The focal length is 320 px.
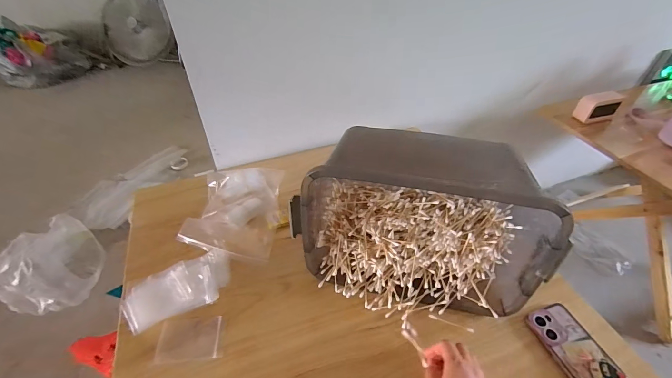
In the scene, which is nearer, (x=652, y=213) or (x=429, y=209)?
(x=429, y=209)

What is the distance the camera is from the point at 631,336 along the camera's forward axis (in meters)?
1.11

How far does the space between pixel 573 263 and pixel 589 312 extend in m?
0.87

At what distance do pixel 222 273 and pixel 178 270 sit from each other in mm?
78

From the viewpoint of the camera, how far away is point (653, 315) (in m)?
1.09

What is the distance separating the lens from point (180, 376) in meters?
0.49

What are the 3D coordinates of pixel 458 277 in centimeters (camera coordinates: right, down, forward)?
(21.4, 15.4, 55.9)

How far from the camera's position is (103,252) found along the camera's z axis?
3.993 ft

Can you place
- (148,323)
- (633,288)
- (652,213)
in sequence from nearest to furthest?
(148,323) → (652,213) → (633,288)

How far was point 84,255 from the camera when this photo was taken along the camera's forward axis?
1.17m

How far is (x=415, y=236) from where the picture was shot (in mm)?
559

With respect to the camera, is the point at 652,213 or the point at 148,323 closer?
the point at 148,323

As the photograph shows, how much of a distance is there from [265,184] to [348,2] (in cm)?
49.5

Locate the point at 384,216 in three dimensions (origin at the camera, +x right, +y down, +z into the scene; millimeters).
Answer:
(86, 49, 570)

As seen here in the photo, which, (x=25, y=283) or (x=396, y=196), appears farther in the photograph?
(x=25, y=283)

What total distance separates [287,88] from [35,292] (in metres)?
1.03

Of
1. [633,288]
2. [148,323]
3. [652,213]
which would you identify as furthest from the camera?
[633,288]

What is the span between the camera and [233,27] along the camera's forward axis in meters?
0.69

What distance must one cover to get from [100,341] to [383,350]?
0.73 meters

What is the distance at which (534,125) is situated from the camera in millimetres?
1072

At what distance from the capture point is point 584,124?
40.75 inches

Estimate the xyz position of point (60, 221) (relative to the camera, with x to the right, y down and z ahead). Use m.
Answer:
(-1.000, 0.117, 1.160)

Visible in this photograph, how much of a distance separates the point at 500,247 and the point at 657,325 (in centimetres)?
100.6
